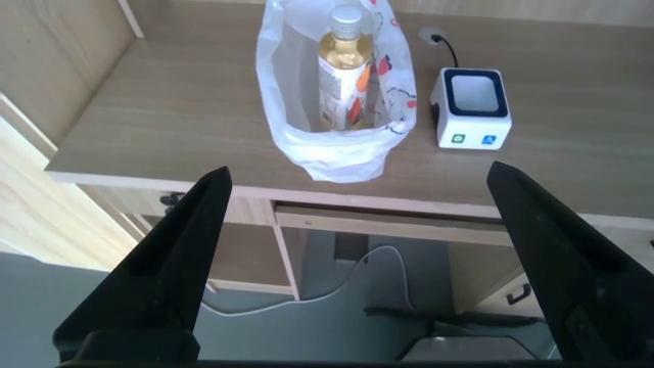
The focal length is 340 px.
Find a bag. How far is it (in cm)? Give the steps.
Position in the image: (341, 156)
Edge pixels: (261, 91), (415, 91)
Span in pixels = 415 - 261 = 154 px
Physical span: about 18.6 cm
Depth = focal length * physical span / span in pixels = 340 * 18.6 / 154 = 41.1 cm
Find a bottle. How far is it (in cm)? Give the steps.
Position in the image: (345, 45)
Edge pixels: (319, 67), (370, 67)
Span in pixels = 370 - 319 = 51 px
Physical span: about 6.4 cm
Depth = focal length * physical span / span in pixels = 340 * 6.4 / 51 = 42.7 cm
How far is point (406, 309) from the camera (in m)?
1.024
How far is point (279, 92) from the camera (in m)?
0.396
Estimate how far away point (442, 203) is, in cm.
44.1
